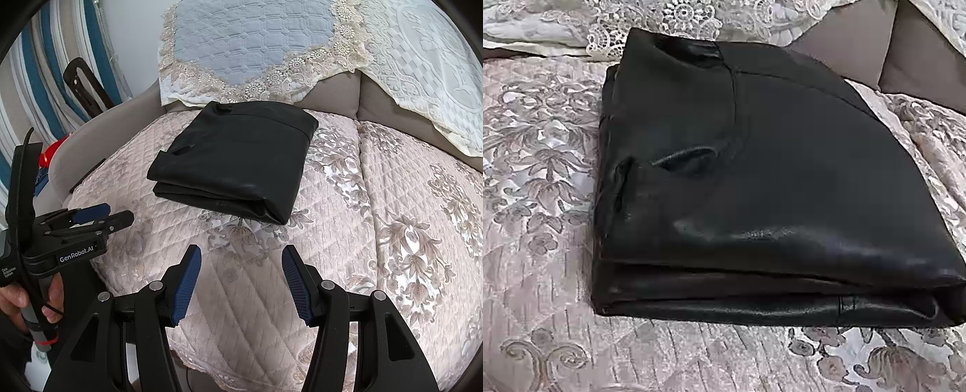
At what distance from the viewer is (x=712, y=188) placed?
0.637 ft

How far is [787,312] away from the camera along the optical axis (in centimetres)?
20.3

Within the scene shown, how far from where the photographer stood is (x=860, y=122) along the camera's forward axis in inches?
11.55

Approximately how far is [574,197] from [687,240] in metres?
0.123

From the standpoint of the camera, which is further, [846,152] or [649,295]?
[846,152]

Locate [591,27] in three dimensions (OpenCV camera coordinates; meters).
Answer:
(-0.147, -0.209, 0.466)

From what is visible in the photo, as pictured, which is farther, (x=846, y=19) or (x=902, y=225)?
(x=846, y=19)

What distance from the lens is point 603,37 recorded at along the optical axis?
47.1 cm

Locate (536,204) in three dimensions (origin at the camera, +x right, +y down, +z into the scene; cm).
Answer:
(-11.8, 0.3, 25.2)

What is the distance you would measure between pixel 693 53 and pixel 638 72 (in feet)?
0.165

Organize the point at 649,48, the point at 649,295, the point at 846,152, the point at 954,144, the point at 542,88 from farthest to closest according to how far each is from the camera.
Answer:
the point at 954,144
the point at 542,88
the point at 649,48
the point at 846,152
the point at 649,295

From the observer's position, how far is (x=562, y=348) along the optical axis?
174 millimetres

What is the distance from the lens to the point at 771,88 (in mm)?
289

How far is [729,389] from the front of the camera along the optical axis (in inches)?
6.89

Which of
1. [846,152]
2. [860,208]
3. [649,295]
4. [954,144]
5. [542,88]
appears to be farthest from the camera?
[954,144]

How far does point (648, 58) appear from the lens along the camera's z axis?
0.296m

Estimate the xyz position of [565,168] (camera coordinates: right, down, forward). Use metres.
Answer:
(-0.112, -0.022, 0.289)

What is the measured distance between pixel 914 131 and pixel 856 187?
14.15 inches

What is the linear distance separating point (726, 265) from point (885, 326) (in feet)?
0.347

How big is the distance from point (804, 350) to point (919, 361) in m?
0.072

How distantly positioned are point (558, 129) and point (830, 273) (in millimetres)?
252

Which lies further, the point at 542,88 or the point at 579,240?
the point at 542,88

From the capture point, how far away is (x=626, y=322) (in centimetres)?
19.3
